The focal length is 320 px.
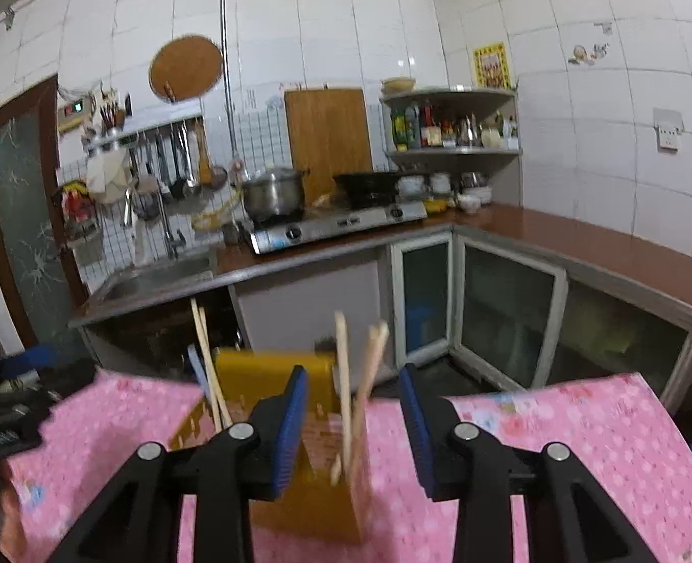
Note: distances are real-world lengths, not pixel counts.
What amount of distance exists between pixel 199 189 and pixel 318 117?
2.245 feet

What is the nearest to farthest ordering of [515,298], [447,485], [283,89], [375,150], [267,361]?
[447,485] < [267,361] < [515,298] < [283,89] < [375,150]

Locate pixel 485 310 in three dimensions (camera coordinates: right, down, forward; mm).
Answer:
(594, 120, 1245)

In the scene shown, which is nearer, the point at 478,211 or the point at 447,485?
the point at 447,485

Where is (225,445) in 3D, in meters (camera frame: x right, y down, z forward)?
(-0.032, 0.043, 0.070)

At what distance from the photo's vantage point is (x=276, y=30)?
3.953ft

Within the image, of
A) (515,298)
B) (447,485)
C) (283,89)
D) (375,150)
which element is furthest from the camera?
(375,150)

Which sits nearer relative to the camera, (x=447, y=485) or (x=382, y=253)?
(x=447, y=485)

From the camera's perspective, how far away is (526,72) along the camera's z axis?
3.752ft

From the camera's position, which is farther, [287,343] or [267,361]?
[287,343]

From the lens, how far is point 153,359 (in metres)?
1.37

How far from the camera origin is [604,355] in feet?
2.41

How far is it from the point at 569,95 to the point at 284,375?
1.62 metres

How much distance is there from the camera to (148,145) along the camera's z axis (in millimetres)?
1134

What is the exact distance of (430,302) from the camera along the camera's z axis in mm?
1359

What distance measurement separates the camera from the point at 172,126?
112.8 centimetres

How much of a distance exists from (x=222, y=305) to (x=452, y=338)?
1.05 m

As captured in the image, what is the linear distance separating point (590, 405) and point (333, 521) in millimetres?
365

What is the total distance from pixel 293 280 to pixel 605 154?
1.44 m

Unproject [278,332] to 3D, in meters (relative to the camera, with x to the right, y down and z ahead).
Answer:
(-0.254, 0.190, 1.145)

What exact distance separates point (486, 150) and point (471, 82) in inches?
22.89

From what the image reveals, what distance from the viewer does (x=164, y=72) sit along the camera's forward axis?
105.3 cm

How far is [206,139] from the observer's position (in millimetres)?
1260
